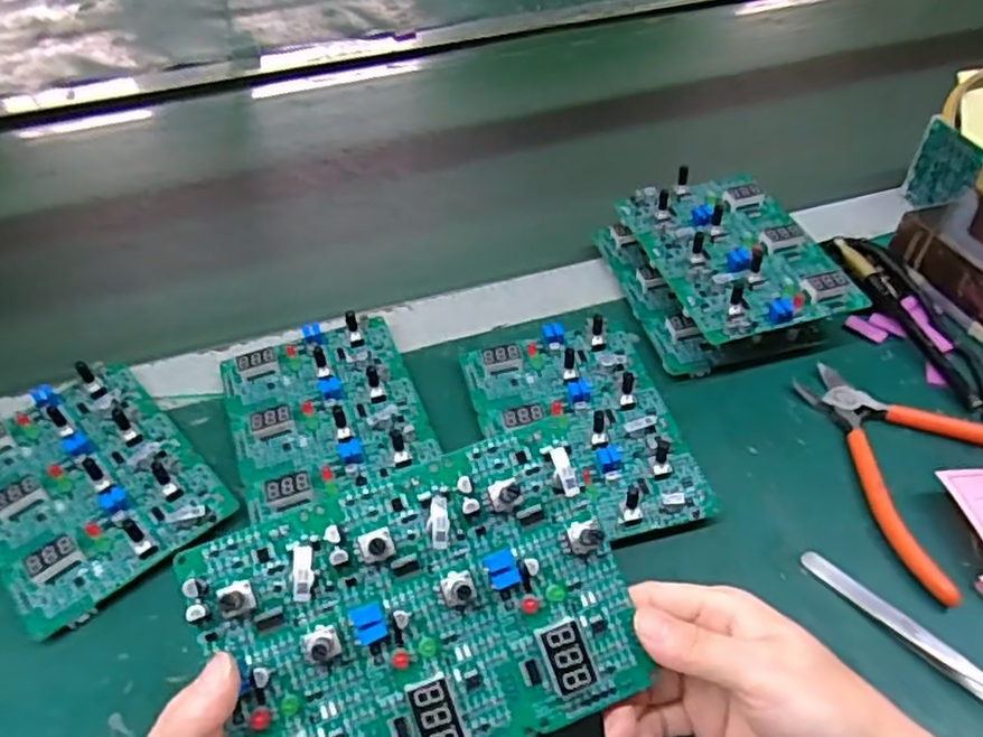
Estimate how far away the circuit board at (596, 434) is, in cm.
43.0
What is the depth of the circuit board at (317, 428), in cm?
44.1
